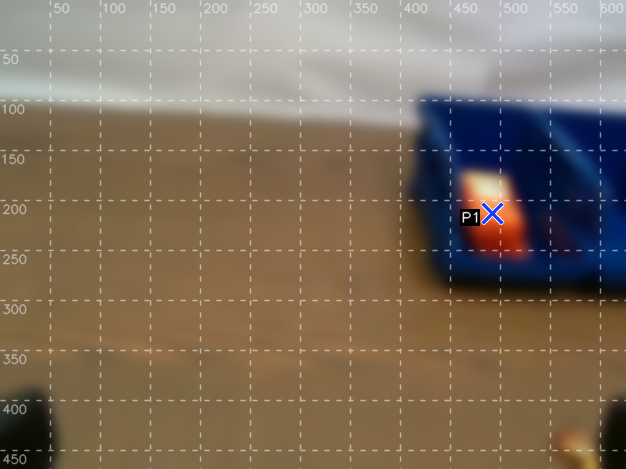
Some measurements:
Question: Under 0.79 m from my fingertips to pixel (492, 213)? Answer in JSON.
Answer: {"result": true}

